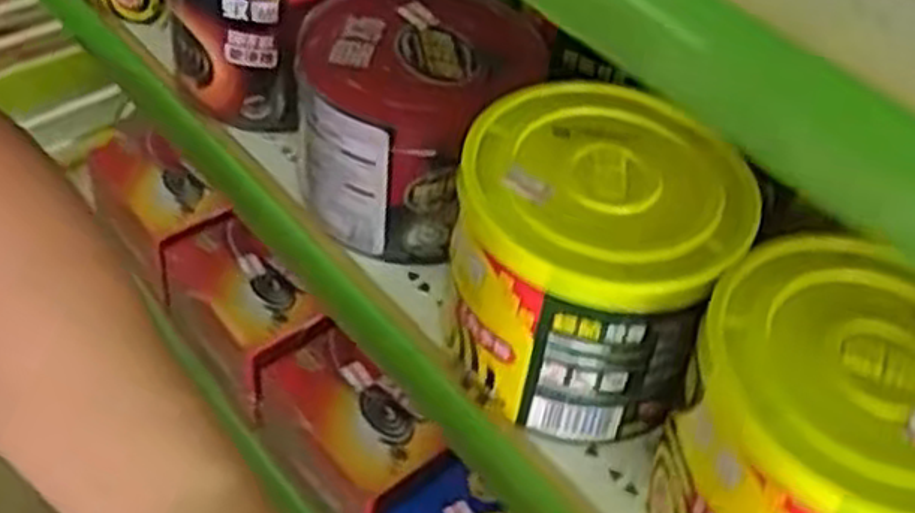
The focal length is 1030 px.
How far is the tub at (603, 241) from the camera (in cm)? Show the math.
Edges: (598, 83), (598, 444)
Real span: about 17.6 cm
Span in pixels = 444 - 83 = 361 px
Distance = focal length * real span / span in pixels = 1030 * 17.6 / 361 = 50.2 cm
